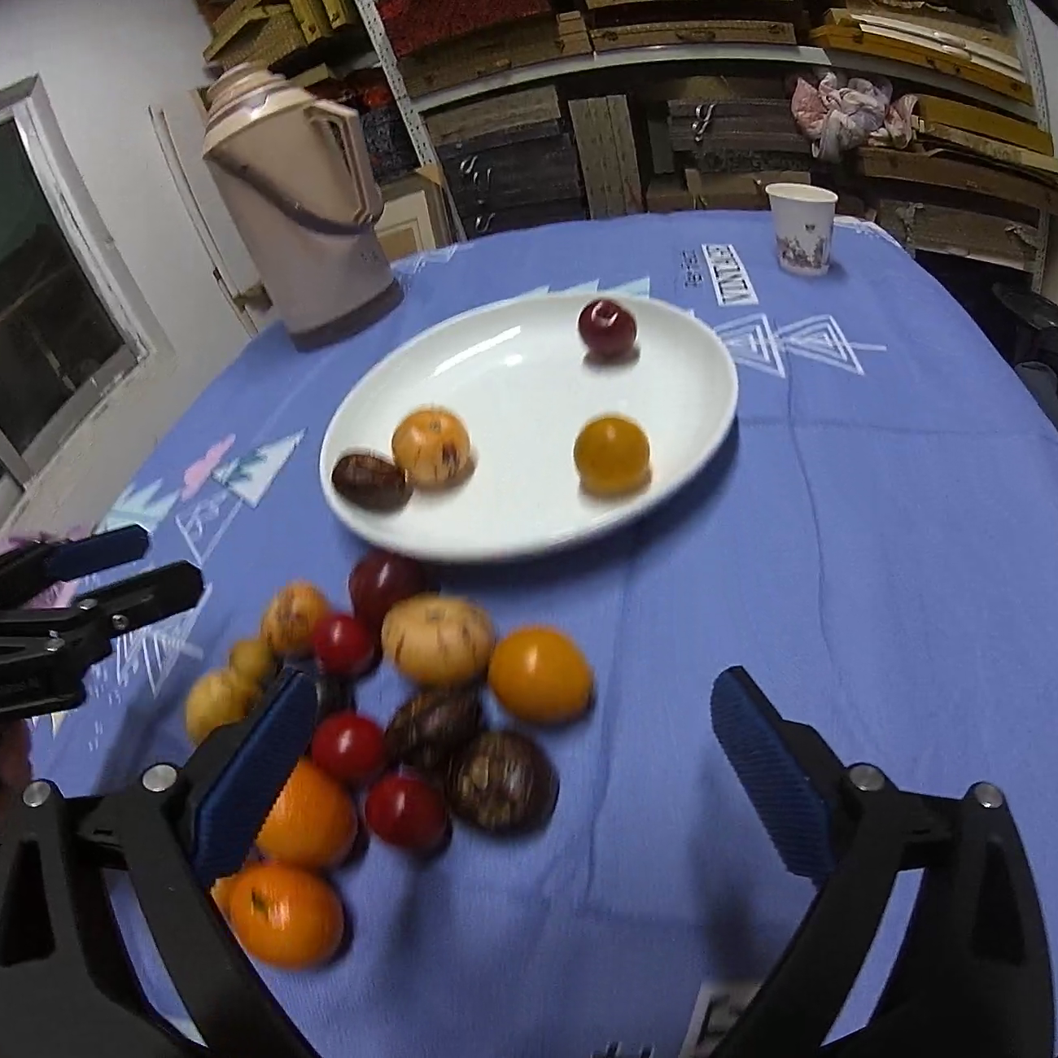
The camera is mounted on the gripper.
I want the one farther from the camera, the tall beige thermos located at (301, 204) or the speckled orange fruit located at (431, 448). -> tall beige thermos
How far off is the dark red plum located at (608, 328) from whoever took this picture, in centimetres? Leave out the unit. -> 31.1
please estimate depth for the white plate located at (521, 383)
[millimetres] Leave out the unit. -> 342
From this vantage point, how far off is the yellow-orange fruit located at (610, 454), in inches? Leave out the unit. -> 9.0
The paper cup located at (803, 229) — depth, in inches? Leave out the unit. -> 13.3
